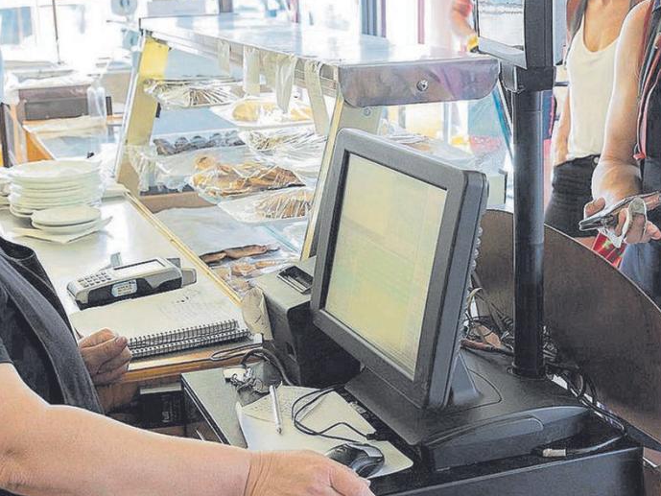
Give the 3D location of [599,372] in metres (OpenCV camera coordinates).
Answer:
(0.37, 0.17, 1.43)

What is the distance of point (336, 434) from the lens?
4.60 ft

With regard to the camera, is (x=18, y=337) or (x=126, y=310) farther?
(x=126, y=310)

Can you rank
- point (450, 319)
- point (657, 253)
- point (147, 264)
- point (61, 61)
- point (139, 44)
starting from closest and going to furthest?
point (450, 319) → point (657, 253) → point (147, 264) → point (139, 44) → point (61, 61)

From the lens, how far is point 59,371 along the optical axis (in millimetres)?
1400

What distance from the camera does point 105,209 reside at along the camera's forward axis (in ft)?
10.1

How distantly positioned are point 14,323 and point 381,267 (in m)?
0.47

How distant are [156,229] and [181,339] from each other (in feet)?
3.08

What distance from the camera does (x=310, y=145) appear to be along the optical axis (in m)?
2.65

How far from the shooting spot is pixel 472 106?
2250mm

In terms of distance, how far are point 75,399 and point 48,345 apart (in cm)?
10

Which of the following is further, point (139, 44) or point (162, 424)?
point (139, 44)

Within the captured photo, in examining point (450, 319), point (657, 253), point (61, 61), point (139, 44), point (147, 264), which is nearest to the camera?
point (450, 319)

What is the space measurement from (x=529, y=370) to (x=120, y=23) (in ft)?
8.42

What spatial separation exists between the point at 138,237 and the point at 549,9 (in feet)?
5.53

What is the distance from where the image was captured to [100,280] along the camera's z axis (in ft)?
7.29

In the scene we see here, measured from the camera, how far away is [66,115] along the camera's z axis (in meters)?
4.21

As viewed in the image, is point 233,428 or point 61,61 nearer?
point 233,428

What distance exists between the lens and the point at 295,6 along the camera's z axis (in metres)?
6.01

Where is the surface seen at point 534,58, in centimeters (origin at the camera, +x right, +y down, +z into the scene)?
(26, -24, 135)

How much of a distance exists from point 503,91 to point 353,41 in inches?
13.2

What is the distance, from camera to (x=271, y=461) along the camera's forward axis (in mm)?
1262

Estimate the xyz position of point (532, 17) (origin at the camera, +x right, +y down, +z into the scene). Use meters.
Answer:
(0.25, -0.29, 1.32)
